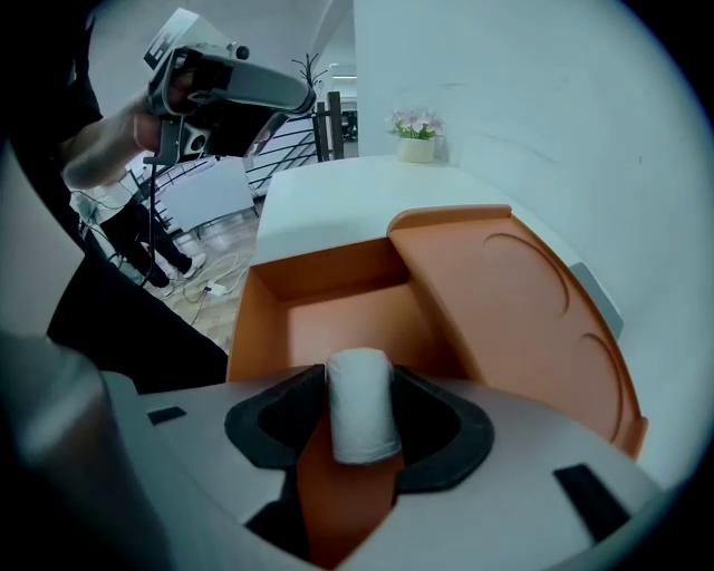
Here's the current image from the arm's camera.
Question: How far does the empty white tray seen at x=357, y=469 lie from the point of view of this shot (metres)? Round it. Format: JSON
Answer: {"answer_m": null}

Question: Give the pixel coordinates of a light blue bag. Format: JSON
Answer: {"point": null}

Question: For this image, determine the depth of pixel x=359, y=206. I need it in metres. Round it. Format: JSON
Answer: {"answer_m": 0.29}

Question: Give a pixel on an open orange drawer, and its distance along the optical axis in metres. Format: JSON
Answer: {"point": [335, 318], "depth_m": 0.15}

